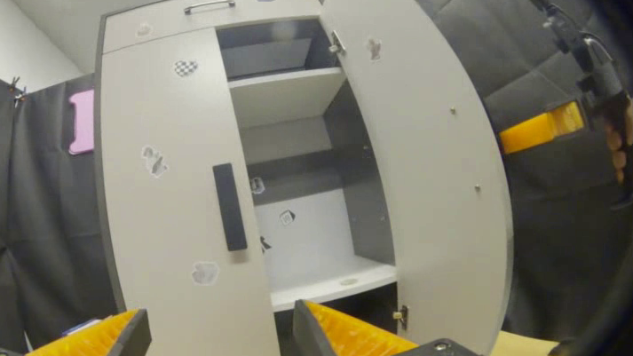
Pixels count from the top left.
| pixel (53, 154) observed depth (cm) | 76.8 |
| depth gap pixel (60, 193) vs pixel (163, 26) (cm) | 28.1 |
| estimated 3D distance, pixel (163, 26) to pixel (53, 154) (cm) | 83.4 |
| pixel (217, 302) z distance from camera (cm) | 40.1 |
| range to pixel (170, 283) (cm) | 39.0 |
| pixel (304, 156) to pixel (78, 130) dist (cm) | 92.4 |
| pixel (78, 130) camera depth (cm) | 83.2 |
